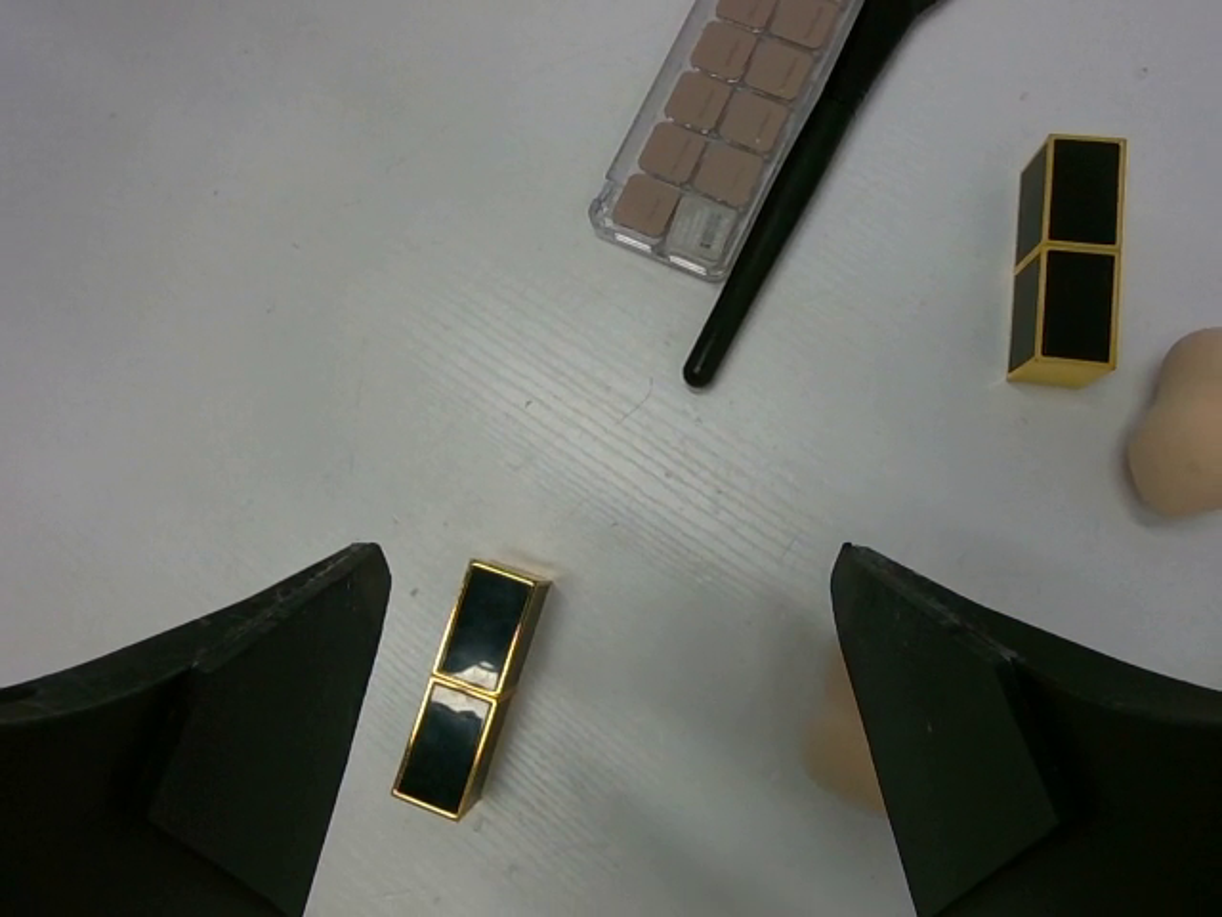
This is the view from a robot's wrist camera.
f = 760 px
Counting sideways only, which of the black-and-gold lipstick or the eyeshadow palette sits farther from the right side of the frame?
A. the black-and-gold lipstick
B. the eyeshadow palette
A. the black-and-gold lipstick
Compared with the black-and-gold lipstick, does the eyeshadow palette have more room between it and the photo's top edge?
A. no
B. yes
A. no
Suppose a hand passes sideways just in front of the lens, blocking the eyeshadow palette earlier than the black-and-gold lipstick. From which side, right or left, did it enter?
A. right
B. left
A. right
Which of the black-and-gold lipstick or the eyeshadow palette has the larger y coordinate if y increases downward in the image?
A. the black-and-gold lipstick
B. the eyeshadow palette
A. the black-and-gold lipstick
